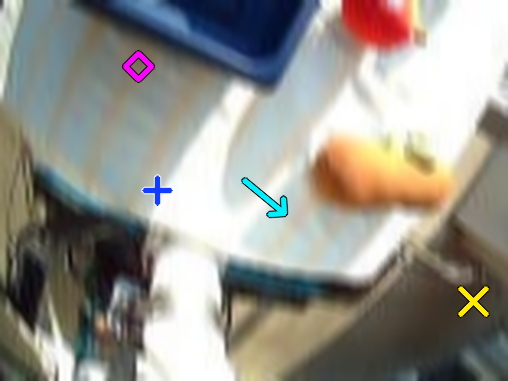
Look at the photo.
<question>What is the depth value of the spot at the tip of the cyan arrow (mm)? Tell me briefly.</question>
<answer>Depth: 340 mm.</answer>
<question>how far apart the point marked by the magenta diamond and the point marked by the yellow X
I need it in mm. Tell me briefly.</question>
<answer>Roughly 3718 mm.</answer>
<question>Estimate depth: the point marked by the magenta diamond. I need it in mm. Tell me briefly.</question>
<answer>About 238 mm.</answer>
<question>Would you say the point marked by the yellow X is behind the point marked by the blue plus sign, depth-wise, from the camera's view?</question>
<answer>yes</answer>
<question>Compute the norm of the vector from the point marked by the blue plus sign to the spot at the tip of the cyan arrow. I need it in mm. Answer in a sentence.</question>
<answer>It comes to 160 mm.</answer>
